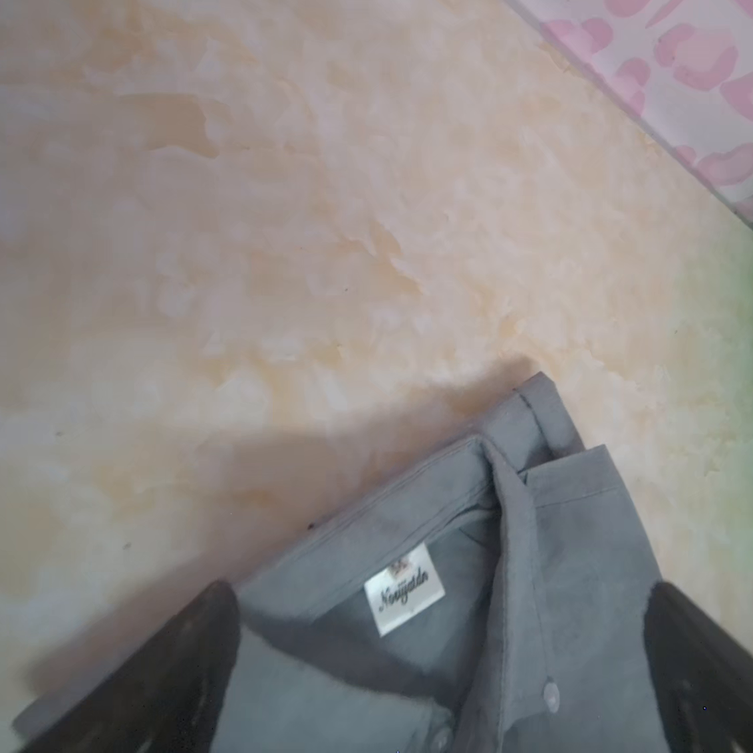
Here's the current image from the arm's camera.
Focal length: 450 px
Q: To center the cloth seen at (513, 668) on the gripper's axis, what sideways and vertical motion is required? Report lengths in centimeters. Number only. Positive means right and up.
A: (+3.8, -13.2)
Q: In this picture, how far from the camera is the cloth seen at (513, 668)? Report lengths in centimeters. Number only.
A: 21.2
